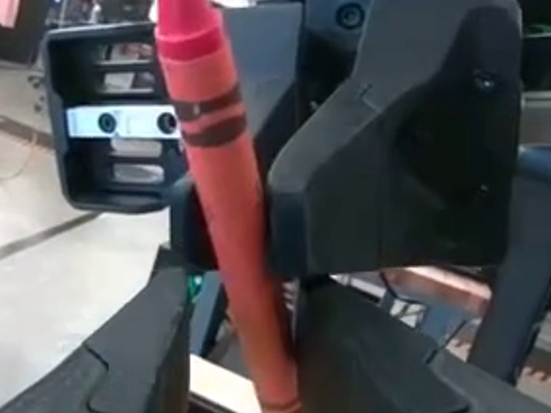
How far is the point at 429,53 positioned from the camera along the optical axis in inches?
4.97

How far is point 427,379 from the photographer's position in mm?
70

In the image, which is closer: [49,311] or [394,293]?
[394,293]

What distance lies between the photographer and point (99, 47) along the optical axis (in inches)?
6.99

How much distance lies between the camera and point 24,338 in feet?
7.574

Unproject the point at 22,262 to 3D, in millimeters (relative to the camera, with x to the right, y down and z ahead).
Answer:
(-1223, 273, 2910)

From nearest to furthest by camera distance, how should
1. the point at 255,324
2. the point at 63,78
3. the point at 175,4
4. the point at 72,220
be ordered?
1. the point at 175,4
2. the point at 255,324
3. the point at 63,78
4. the point at 72,220

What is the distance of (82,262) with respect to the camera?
3.141 m

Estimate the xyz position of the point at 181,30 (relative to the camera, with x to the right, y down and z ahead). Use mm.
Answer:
(-11, -21, 73)

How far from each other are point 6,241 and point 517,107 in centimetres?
326.2

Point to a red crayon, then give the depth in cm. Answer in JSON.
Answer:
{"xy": [216, 150], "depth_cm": 8.2}

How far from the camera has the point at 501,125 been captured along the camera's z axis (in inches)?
5.23

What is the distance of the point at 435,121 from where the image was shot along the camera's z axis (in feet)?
0.435

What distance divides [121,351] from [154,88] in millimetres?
124

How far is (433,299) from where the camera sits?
160.6cm

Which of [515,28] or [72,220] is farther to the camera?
[72,220]

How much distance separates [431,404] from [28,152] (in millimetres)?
5005

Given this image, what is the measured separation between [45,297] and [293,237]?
278.5 centimetres
